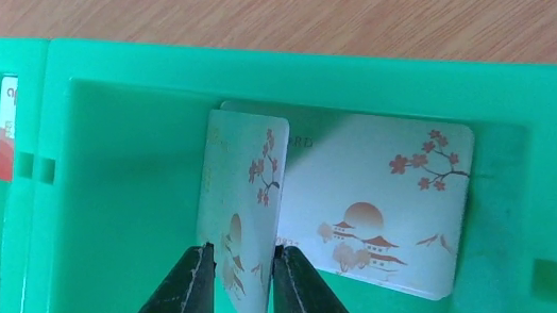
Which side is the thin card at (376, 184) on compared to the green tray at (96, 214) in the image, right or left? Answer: right
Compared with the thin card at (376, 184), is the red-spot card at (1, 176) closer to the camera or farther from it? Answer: farther
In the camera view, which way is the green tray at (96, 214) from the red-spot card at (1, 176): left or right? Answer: right
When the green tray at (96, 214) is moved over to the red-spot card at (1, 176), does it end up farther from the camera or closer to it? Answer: farther
